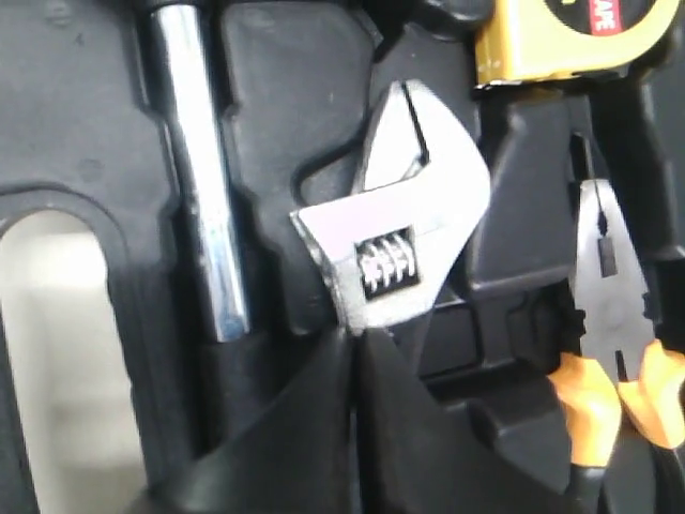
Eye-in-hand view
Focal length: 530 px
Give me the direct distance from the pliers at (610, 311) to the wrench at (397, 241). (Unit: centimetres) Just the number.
7.3
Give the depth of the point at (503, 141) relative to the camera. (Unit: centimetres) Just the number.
14.0
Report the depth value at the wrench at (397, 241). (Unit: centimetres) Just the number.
12.9
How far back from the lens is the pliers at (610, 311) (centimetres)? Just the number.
15.6
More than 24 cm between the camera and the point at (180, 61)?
No
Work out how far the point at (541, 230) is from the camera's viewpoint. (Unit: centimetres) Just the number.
14.4
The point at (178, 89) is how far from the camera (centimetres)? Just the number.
11.8
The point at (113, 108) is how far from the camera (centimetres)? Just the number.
11.5
